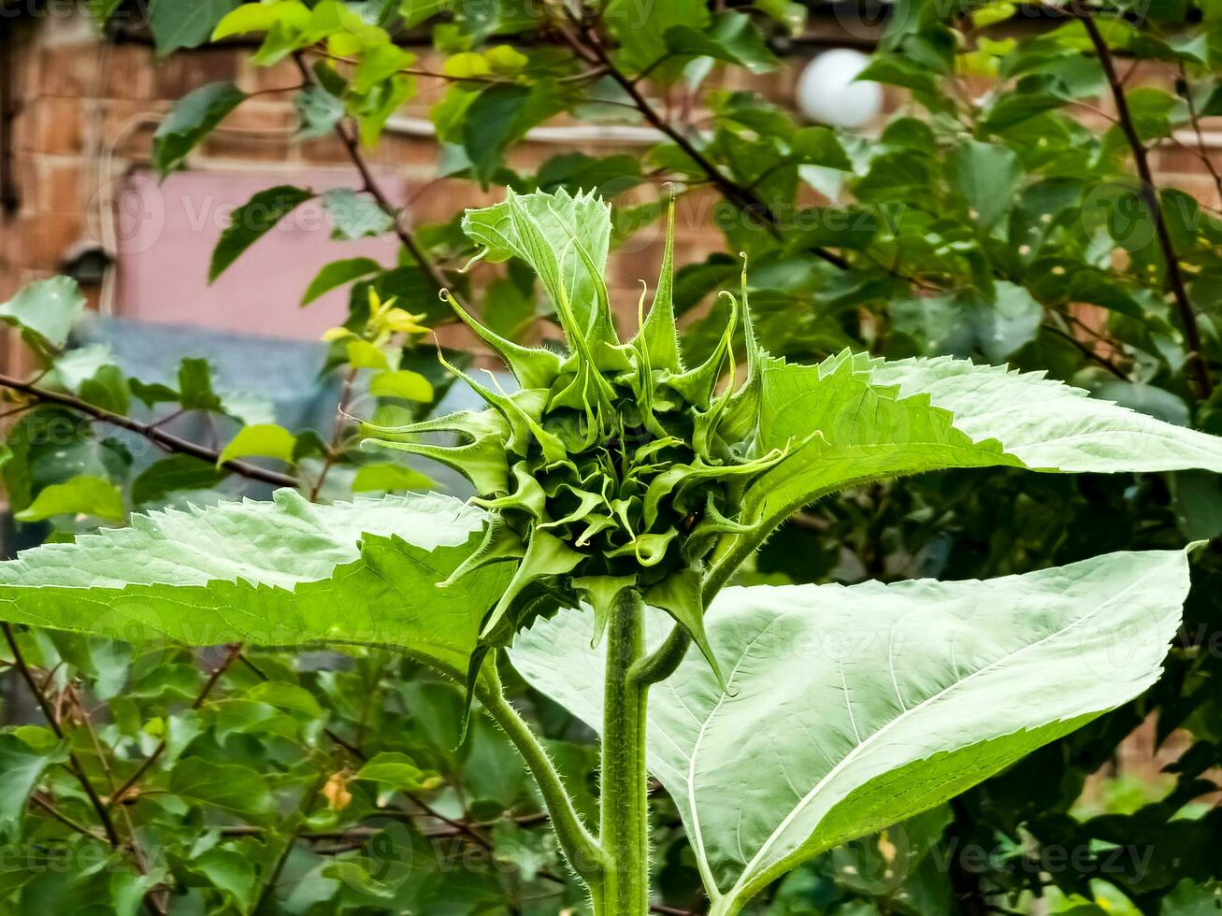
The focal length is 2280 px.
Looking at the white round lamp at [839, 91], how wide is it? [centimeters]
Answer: About 17.6 cm across.
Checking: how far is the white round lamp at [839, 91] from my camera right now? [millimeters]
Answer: Somewhere near 4714 mm.
